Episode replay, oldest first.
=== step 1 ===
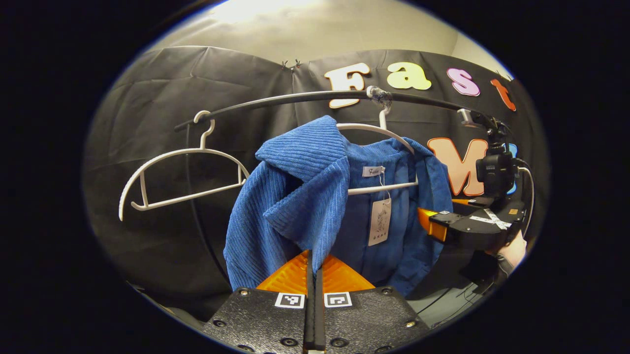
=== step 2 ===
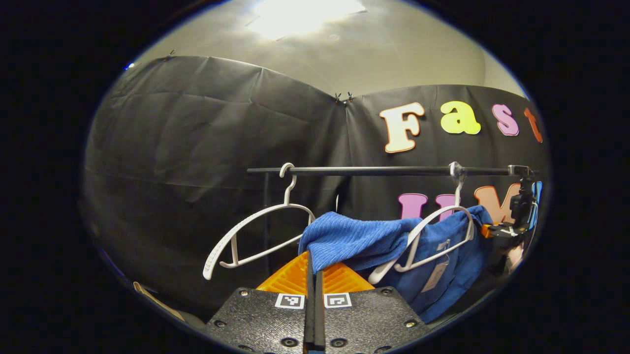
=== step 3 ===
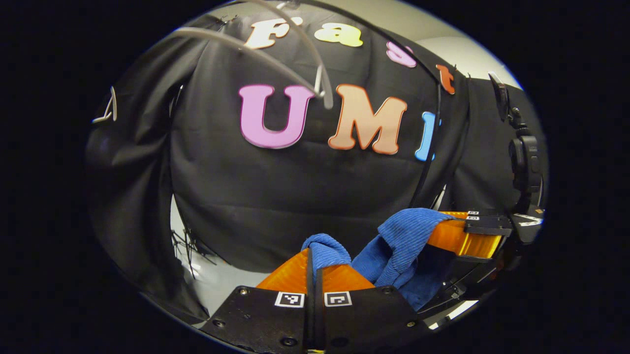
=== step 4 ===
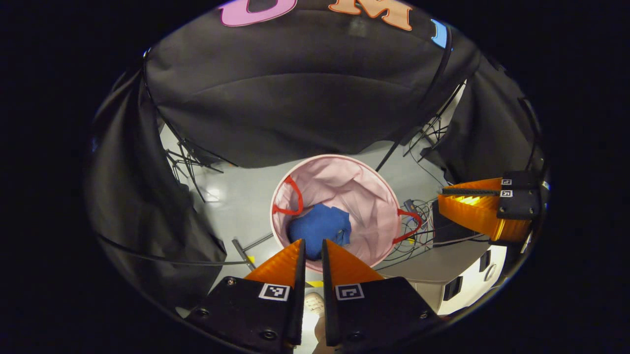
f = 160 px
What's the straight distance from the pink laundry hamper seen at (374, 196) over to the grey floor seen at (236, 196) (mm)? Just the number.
681
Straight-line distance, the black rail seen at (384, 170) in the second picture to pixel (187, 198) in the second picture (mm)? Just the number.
531
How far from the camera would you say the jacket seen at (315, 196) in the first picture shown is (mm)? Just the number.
117
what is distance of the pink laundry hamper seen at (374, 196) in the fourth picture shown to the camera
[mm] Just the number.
468
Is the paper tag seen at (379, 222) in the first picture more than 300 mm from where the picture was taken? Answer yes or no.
No
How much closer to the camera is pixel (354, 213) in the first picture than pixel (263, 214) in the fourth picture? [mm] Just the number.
546
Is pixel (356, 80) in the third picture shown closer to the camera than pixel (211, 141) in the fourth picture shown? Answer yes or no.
Yes
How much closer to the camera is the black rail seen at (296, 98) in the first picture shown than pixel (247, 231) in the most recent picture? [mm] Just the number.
493
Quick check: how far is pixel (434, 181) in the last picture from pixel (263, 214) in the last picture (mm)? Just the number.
1205
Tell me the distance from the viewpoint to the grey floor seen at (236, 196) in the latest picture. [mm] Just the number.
770
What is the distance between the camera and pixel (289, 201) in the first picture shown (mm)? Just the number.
114
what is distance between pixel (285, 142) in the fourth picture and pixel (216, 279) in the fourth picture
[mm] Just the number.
915
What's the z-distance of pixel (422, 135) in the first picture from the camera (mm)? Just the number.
521
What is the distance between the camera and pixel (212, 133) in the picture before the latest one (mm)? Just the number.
530
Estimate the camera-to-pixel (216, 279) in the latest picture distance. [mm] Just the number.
553
